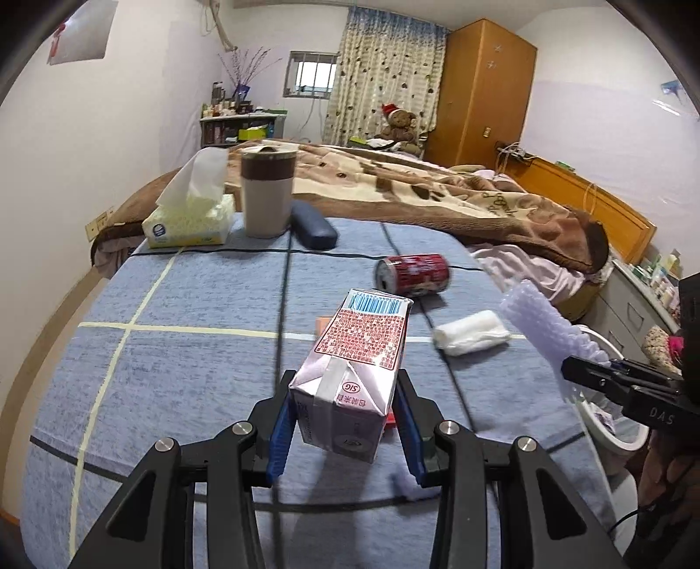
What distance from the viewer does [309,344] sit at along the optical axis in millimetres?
249

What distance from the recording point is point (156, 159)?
125.9 cm

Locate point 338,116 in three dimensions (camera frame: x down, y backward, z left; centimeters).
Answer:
(-182.9, -211.6, 8.3)

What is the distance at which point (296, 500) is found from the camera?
14.2 cm

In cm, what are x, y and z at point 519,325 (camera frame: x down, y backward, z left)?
(1.4, -17.3, -13.0)

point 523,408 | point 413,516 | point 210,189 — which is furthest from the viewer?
point 210,189

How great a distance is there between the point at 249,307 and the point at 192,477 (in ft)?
0.739

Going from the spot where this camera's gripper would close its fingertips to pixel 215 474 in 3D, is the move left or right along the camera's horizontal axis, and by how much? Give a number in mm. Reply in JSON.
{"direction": "left", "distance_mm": 35}

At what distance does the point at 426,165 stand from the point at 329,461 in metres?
1.636

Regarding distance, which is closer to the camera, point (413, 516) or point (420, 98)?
point (413, 516)

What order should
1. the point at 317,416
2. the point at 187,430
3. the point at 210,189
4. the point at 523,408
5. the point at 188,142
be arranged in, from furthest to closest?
the point at 188,142, the point at 210,189, the point at 523,408, the point at 187,430, the point at 317,416

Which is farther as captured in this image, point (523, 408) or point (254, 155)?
point (254, 155)

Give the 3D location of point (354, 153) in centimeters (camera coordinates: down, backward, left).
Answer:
(-99.2, -153.6, -4.9)

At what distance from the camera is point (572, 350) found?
147 millimetres

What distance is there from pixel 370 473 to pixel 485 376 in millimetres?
158

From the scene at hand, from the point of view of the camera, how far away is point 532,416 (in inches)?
8.30

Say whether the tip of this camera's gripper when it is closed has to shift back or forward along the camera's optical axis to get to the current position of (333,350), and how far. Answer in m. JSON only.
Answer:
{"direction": "back", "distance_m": 0.023}

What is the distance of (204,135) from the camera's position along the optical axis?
180.6cm

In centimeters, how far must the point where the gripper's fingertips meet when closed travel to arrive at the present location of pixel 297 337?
13.2

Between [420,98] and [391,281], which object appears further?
[420,98]

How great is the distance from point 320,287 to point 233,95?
2.759 metres

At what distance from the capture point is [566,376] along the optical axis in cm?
15.0

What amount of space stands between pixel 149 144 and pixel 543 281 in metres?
2.129

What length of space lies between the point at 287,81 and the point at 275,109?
13.12 inches

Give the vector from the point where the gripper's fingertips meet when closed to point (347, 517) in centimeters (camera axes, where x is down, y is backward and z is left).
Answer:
(10.2, -0.6, -0.1)

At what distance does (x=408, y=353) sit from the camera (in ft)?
0.848

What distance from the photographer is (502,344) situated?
0.931 ft
